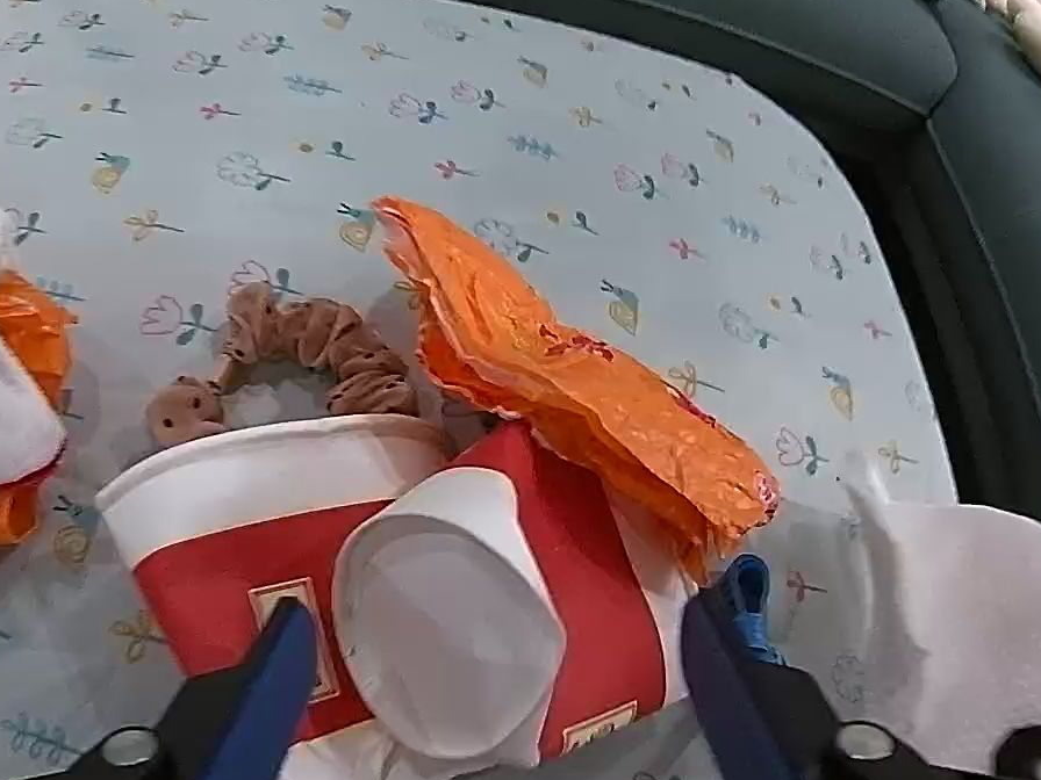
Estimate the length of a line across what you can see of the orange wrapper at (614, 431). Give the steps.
Physical size ≈ 10.0 cm
Edge pixels: (392, 263), (746, 531)
Size in the image = √((746 − 392)² + (531 − 263)²) = 444 px
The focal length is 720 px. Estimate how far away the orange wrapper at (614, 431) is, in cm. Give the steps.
Distance from the camera = focal length × physical size ÷ size in the image = 720 × 10.0 ÷ 444 = 16.2 cm
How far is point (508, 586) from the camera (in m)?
0.119
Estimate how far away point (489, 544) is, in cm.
11.9
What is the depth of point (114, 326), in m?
0.197
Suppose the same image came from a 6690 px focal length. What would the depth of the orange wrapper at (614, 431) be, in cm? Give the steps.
Distance from the camera = focal length × physical size ÷ size in the image = 6690 × 10.0 ÷ 444 = 150.7 cm
